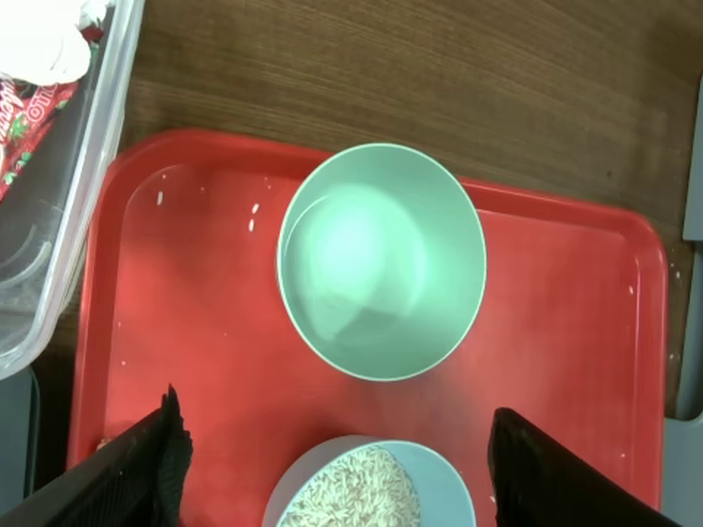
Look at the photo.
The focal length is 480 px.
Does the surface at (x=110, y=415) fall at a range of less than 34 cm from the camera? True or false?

True.

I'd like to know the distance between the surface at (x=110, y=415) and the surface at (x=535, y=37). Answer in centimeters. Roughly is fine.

Approx. 37 cm.

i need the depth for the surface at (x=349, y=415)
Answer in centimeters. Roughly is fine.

Approx. 28 cm.

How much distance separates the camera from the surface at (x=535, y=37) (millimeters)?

Approx. 353 mm.

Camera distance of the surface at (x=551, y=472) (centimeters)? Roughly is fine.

Approx. 7 cm.

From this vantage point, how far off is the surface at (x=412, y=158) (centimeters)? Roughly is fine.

Approx. 25 cm.

